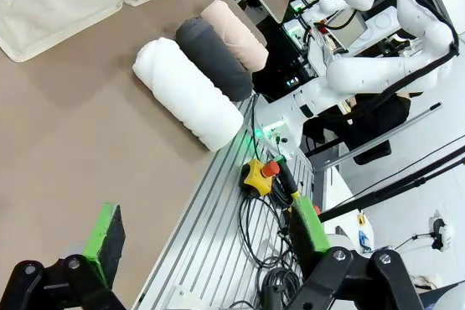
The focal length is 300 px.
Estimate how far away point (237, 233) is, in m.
0.717
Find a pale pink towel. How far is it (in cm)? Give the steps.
Position in the image: (250, 52)
Edges: (210, 5), (263, 67)
Apparent span = √((263 − 210)² + (67 − 5)²) = 82 px
Actual span ≈ 21.3 cm
Depth = focal length × actual span ÷ apparent span = 300 × 21.3 ÷ 82 = 77.9 cm
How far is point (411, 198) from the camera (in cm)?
229.9
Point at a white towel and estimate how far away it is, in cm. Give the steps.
Position in the image: (175, 81)
Edges: (143, 47), (231, 139)
Apparent span = √((231 − 143)² + (139 − 47)²) = 127 px
Actual span ≈ 20.8 cm
Depth = focal length × actual span ÷ apparent span = 300 × 20.8 ÷ 127 = 49.1 cm
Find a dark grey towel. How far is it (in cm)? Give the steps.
Position in the image: (198, 39)
Edges: (184, 23), (244, 98)
Apparent span = √((244 − 184)² + (98 − 23)²) = 96 px
Actual span ≈ 20.4 cm
Depth = focal length × actual span ÷ apparent span = 300 × 20.4 ÷ 96 = 63.8 cm
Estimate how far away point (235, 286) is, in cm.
62.2
